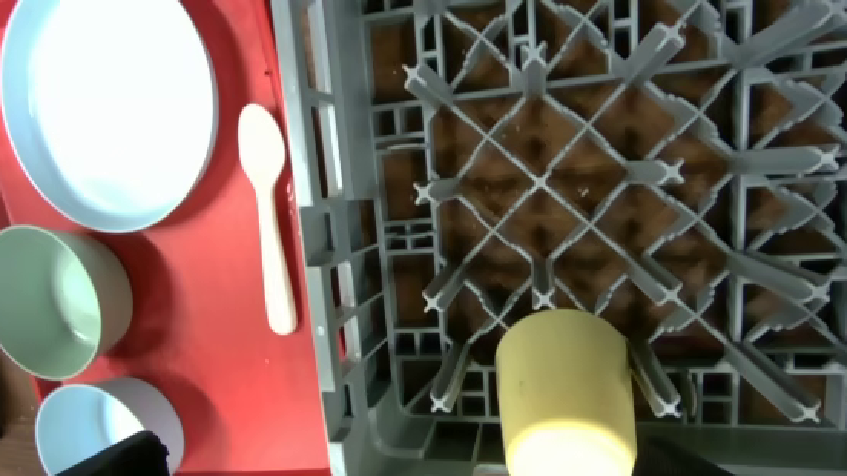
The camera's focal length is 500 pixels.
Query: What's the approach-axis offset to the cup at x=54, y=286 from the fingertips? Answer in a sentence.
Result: Depth-wise, along the approach, the cup at x=54, y=286 lies in front of the fingers by 30.0 centimeters.
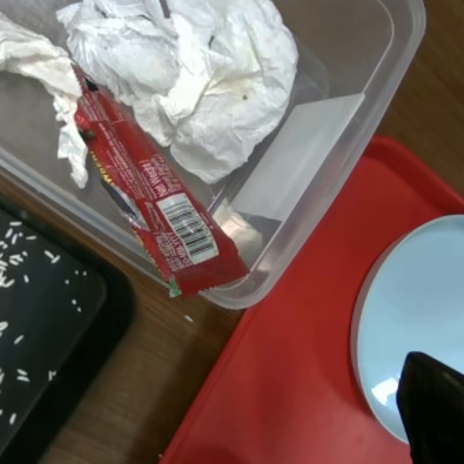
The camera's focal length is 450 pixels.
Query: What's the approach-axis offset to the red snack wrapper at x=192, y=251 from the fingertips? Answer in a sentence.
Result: Depth-wise, along the approach, the red snack wrapper at x=192, y=251 lies in front of the fingers by 9.5 centimeters.
